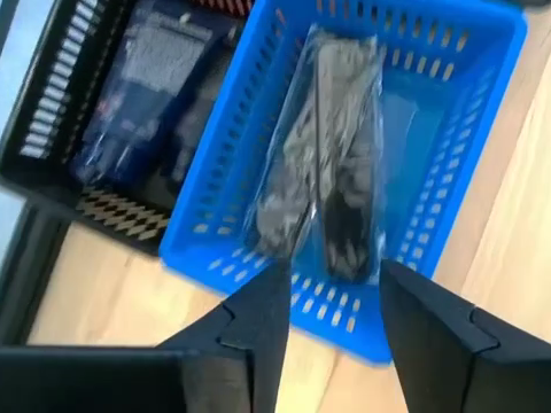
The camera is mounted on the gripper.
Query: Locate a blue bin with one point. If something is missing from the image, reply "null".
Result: (480, 79)
